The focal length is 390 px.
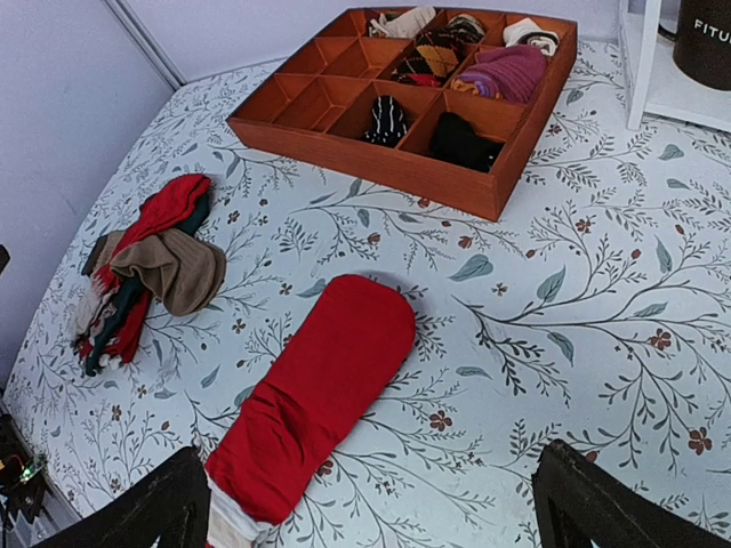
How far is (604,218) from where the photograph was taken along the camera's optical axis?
0.873 ft

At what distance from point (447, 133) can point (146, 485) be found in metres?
0.315

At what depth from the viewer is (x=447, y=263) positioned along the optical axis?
29.5cm

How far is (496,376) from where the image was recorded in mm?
241

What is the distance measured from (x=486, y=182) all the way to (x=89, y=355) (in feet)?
1.417

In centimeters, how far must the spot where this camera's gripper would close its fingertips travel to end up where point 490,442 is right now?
15.9

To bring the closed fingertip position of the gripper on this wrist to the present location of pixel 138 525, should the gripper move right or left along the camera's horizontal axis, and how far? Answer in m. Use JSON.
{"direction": "left", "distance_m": 0.049}

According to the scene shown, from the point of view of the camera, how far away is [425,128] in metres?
0.321

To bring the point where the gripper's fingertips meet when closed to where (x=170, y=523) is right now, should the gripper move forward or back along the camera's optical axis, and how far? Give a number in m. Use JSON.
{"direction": "back", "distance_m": 0.018}

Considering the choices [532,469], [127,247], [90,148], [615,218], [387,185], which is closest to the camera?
[532,469]

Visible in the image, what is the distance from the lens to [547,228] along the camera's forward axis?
0.279 meters

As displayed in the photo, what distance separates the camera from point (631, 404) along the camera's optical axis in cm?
19.9

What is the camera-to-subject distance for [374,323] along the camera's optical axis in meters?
0.274

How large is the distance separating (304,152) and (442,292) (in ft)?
0.698

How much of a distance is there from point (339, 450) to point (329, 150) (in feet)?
0.855

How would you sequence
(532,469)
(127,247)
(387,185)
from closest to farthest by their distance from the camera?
1. (532,469)
2. (387,185)
3. (127,247)

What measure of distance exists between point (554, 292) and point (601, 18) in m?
0.397

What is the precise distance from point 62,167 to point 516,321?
2.494 feet

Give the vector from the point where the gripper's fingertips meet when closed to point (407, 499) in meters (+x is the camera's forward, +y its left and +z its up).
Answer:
(0.126, -0.024, -0.093)

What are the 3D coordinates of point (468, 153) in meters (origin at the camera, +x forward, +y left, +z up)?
(0.283, -0.078, 0.091)

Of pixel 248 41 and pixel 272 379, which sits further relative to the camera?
pixel 248 41

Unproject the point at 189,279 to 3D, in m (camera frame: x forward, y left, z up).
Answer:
(0.353, 0.174, -0.007)

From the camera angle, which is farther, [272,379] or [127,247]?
[127,247]

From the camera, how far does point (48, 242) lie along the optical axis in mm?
541

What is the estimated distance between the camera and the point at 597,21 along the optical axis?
1.215ft

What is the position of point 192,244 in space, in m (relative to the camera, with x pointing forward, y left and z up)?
(0.395, 0.191, 0.029)

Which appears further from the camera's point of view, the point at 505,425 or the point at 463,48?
the point at 463,48
